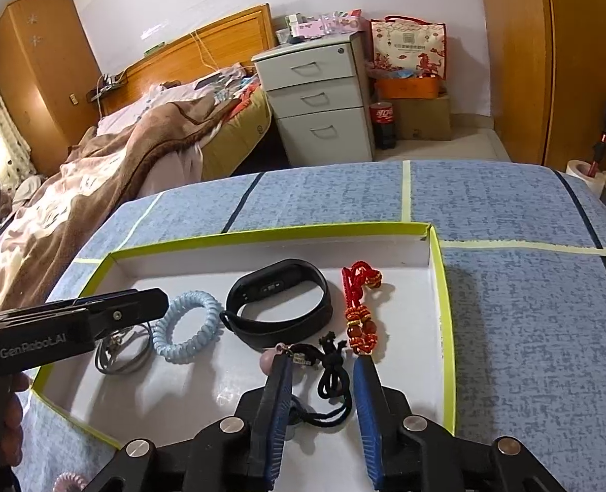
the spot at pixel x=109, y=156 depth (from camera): 1.138 m
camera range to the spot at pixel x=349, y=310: 0.160 m
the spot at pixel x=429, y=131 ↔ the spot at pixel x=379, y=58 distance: 0.429 m
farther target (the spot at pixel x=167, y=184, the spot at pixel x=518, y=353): the spot at pixel x=167, y=184
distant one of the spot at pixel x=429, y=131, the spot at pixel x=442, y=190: the spot at pixel x=429, y=131
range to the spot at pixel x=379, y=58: 1.230 m
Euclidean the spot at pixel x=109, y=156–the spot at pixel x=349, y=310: 1.379 m
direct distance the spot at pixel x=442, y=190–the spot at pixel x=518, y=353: 0.151 m
